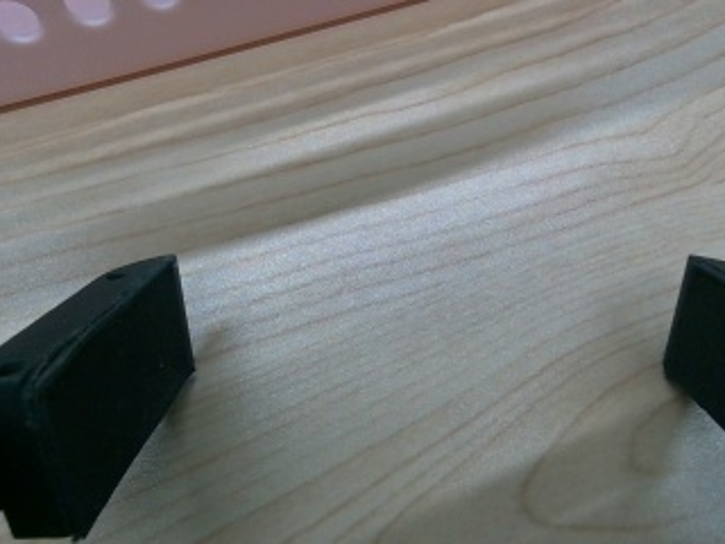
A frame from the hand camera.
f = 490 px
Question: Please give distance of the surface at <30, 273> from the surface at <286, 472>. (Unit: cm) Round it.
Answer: 7

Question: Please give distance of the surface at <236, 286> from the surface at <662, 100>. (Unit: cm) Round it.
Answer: 11

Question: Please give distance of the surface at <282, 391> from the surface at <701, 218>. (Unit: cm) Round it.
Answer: 10

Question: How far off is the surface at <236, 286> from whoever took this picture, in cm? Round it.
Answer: 10

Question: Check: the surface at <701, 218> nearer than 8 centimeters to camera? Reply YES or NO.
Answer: NO

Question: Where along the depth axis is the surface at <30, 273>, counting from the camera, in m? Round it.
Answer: 0.11

